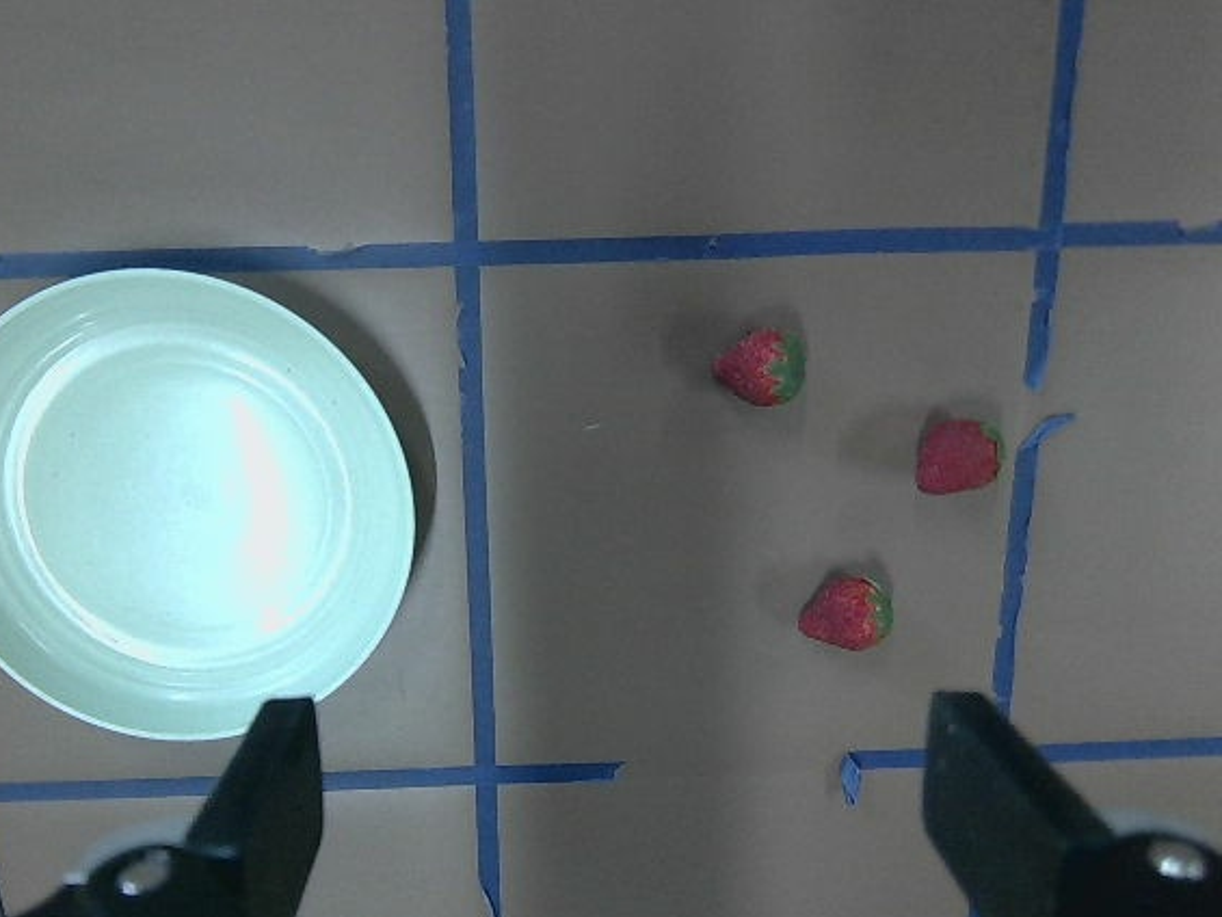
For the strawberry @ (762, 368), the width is 3.4 centimeters.
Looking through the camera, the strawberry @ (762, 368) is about 40.7 centimeters away.
